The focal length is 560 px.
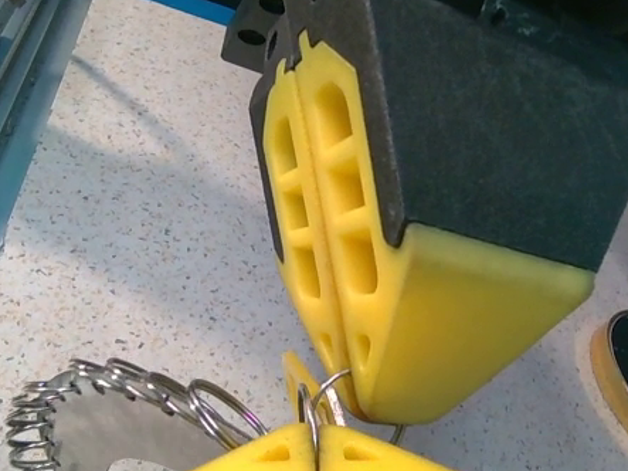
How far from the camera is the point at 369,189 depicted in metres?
0.080

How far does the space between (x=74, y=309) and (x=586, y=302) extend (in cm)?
42.1

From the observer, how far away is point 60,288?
11.34 inches

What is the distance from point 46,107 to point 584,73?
1.249ft

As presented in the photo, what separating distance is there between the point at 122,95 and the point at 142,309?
20.1 centimetres

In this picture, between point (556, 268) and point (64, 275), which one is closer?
point (556, 268)

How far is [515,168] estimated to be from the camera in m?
0.080

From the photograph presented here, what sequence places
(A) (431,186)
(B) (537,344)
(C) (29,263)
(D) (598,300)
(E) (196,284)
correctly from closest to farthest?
(A) (431,186) → (C) (29,263) → (E) (196,284) → (B) (537,344) → (D) (598,300)

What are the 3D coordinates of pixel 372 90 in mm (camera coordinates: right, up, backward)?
(8, 19, -75)

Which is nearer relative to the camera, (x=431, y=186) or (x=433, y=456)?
(x=431, y=186)

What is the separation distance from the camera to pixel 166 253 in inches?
13.17

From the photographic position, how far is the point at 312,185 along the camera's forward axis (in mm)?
96

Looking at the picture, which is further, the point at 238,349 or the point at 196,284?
the point at 196,284

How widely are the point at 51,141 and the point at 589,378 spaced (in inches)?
16.55

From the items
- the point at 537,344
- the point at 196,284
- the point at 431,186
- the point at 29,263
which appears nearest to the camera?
the point at 431,186

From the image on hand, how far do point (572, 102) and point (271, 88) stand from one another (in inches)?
2.07

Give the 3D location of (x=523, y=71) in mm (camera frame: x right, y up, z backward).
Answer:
(31, 24, -82)

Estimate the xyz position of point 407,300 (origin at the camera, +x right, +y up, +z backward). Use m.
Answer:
(0.013, -0.009, -0.077)

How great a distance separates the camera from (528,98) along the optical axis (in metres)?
0.082

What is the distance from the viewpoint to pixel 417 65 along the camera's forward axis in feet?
0.246

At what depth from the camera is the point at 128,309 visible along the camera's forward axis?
29.6 centimetres

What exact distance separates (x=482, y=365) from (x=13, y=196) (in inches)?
12.20

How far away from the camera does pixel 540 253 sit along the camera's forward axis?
81 mm
